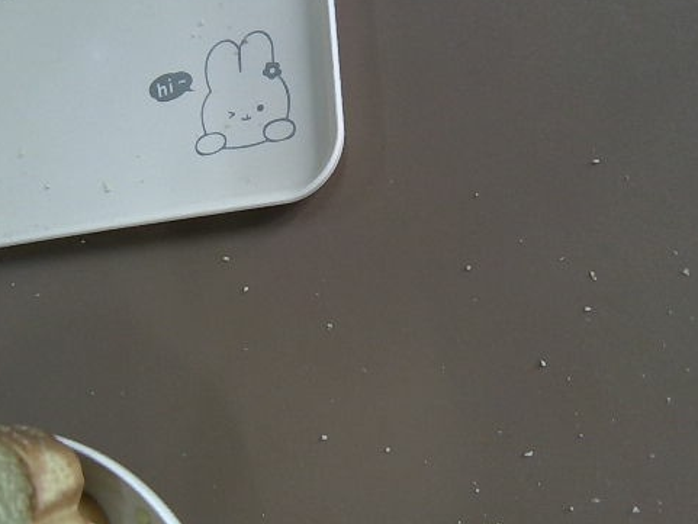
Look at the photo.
As far as I can tell, the surface at <357, 99> is 13.5 inches from the camera.
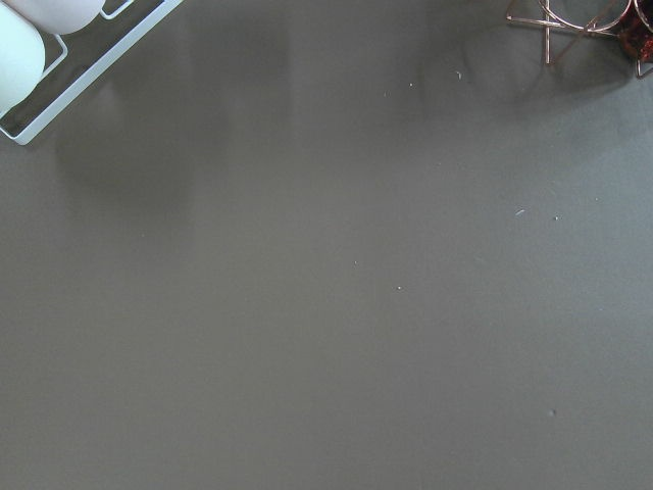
As far as I can tell, the surface at <387, 99> is 16.7 inches from the camera.
